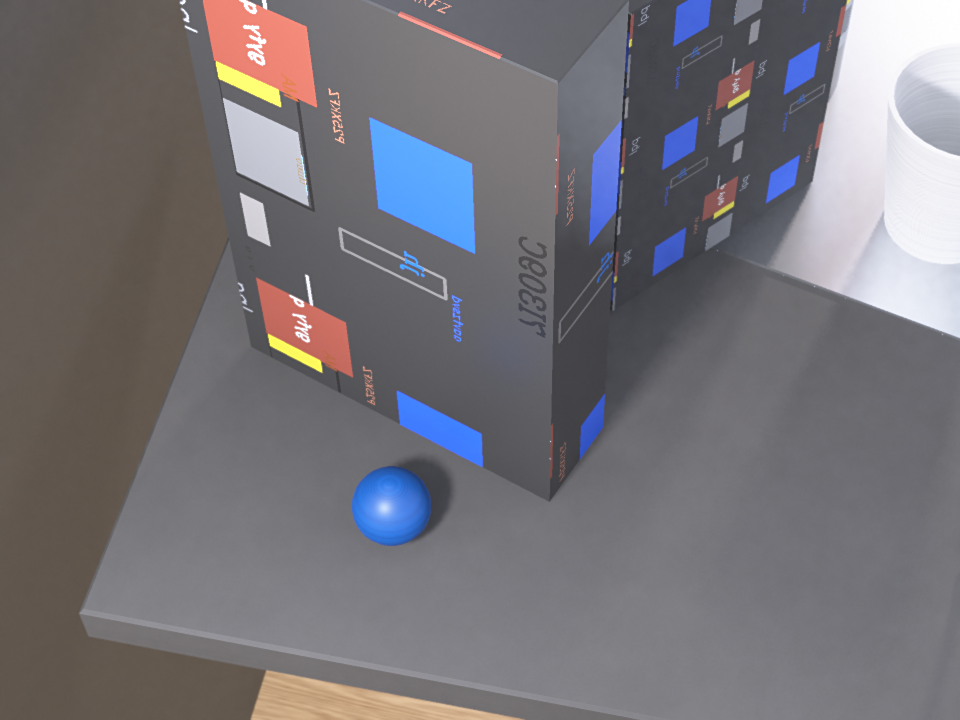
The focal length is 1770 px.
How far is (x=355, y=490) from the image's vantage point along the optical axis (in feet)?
2.895

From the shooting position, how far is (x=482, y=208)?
2.479 ft

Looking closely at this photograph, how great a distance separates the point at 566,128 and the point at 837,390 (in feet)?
1.028

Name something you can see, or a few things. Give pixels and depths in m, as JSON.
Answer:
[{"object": "ball", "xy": [391, 506], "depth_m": 0.866}]

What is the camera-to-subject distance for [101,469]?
1194mm

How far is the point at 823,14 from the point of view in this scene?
915 mm

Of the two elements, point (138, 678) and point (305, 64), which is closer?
point (305, 64)

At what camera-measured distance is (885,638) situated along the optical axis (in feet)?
2.815

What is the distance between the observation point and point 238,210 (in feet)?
2.864

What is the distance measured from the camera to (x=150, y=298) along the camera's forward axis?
1.237 m

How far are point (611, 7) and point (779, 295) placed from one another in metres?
0.331

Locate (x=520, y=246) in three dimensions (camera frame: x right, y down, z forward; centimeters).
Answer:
(1.7, -4.9, 76.0)

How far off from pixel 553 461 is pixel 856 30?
397 millimetres

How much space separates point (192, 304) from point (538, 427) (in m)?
0.537

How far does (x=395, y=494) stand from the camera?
0.867m

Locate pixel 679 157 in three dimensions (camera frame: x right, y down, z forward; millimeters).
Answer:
(103, -105, 916)

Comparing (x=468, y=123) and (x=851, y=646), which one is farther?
(x=851, y=646)
